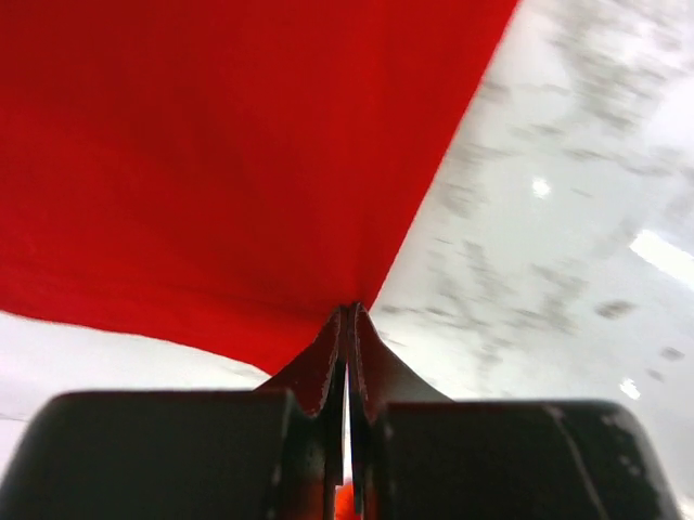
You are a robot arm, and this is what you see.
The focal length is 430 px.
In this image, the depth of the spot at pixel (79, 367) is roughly 18.8 centimetres.
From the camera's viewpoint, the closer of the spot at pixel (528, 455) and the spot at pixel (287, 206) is the spot at pixel (528, 455).
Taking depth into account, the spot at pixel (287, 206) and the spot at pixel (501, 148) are 6.4 centimetres apart.
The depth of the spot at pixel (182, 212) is 13.7 centimetres.
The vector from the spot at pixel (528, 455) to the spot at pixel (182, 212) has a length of 12.9 centimetres.
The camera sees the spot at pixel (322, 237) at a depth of 13.5 centimetres.
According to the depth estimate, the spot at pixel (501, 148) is 11.6 centimetres from the camera.
